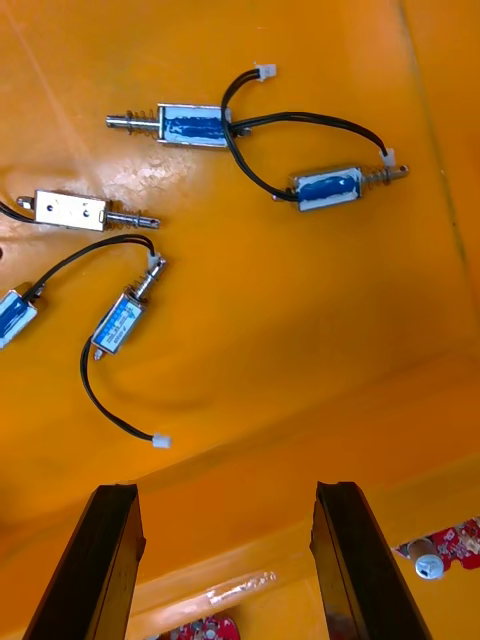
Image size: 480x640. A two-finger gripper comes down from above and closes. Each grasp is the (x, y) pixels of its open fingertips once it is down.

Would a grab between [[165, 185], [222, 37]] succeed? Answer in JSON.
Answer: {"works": true}

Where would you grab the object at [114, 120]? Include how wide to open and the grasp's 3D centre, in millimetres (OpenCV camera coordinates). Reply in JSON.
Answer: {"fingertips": [[223, 46], [298, 244]], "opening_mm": 90, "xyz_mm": [15, -70, 174]}

